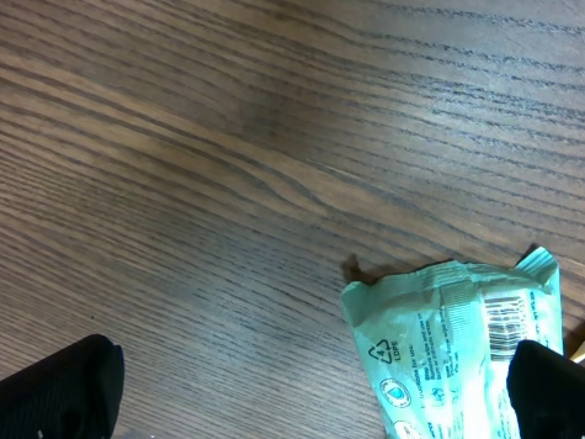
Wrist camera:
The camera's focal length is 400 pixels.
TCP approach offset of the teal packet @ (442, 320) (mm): 44
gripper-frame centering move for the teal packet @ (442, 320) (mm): 50 right and 26 down
